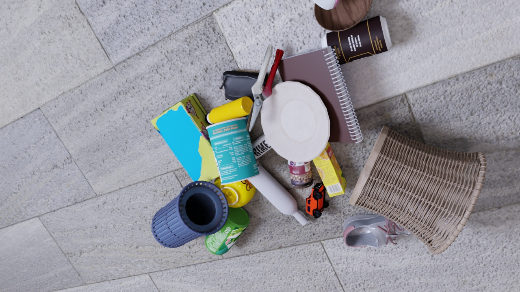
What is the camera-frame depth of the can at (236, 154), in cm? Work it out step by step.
Opposite edges: (225, 120), (240, 181)
Actual size across the view ~ 15.2 cm
Size in the image = sqrt((240 - 225)**2 + (181 - 120)**2) = 63 px
Focal length ~ 370 px
Distance from the camera = focal length * actual size / size in the image = 370 * 15.2 / 63 = 89.3 cm
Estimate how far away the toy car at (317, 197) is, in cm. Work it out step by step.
Opposite edges: (323, 183), (306, 212)
Actual size across the view ~ 8.7 cm
Size in the image = sqrt((323 - 306)**2 + (212 - 183)**2) = 34 px
Distance from the camera = focal length * actual size / size in the image = 370 * 8.7 / 34 = 94.7 cm
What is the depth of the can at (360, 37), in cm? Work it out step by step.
Opposite edges: (322, 46), (388, 27)
Actual size across the view ~ 14.1 cm
Size in the image = sqrt((388 - 322)**2 + (46 - 27)**2) = 69 px
Distance from the camera = focal length * actual size / size in the image = 370 * 14.1 / 69 = 75.6 cm
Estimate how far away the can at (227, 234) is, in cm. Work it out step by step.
Opposite edges: (244, 210), (210, 251)
Actual size across the view ~ 15.7 cm
Size in the image = sqrt((244 - 210)**2 + (251 - 210)**2) = 53 px
Distance from the camera = focal length * actual size / size in the image = 370 * 15.7 / 53 = 109.6 cm
